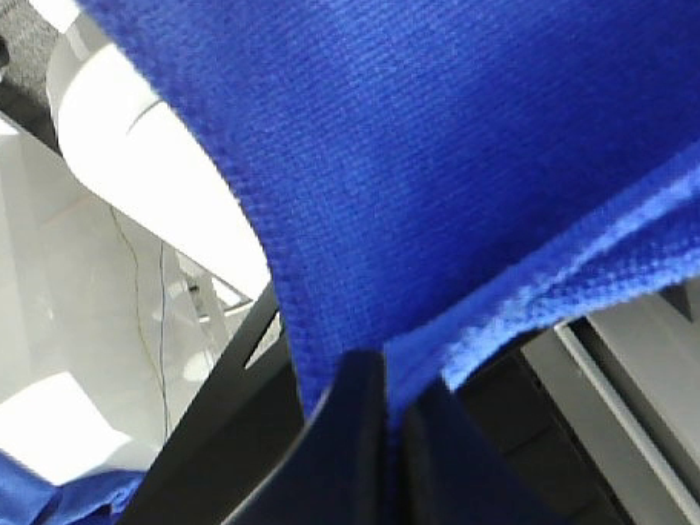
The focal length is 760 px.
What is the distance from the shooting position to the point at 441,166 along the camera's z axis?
13.5 cm

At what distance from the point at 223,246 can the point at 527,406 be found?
220mm

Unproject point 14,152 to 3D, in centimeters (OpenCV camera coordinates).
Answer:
(-39.3, -13.0, 90.6)

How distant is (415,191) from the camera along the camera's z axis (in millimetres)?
135

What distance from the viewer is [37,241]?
82.2cm

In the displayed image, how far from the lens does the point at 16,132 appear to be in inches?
36.48

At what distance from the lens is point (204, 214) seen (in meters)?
0.446

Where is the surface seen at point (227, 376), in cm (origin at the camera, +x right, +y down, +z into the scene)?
(-4.6, 4.3, 29.4)

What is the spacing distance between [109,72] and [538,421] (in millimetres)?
256

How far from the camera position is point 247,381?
0.936 feet

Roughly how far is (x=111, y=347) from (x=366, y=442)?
0.766m

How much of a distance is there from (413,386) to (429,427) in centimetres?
1.1

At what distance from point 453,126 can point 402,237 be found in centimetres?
2.2

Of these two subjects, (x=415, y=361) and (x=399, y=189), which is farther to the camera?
(x=399, y=189)

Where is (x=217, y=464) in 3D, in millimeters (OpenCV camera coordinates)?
(-46, 70, 272)

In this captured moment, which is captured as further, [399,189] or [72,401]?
[72,401]

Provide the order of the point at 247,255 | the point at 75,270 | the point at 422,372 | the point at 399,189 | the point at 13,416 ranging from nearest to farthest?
the point at 422,372 → the point at 399,189 → the point at 247,255 → the point at 13,416 → the point at 75,270

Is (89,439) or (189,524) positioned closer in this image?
(189,524)

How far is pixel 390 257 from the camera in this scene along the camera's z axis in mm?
135

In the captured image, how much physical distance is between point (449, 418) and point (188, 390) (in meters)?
0.841

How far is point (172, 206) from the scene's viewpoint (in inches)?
17.23

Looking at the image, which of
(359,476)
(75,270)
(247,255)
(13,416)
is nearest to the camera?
(359,476)

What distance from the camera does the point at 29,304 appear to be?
0.756 m
